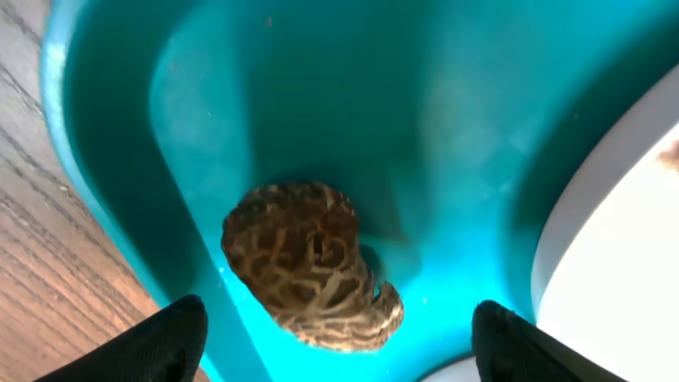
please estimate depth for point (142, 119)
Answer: 0.083 meters
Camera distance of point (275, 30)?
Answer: 0.077 meters
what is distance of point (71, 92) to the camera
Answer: 0.064 meters
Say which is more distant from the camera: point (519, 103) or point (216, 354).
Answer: point (216, 354)
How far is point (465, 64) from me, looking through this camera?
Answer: 0.086 meters
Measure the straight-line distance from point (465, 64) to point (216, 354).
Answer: 0.121 meters
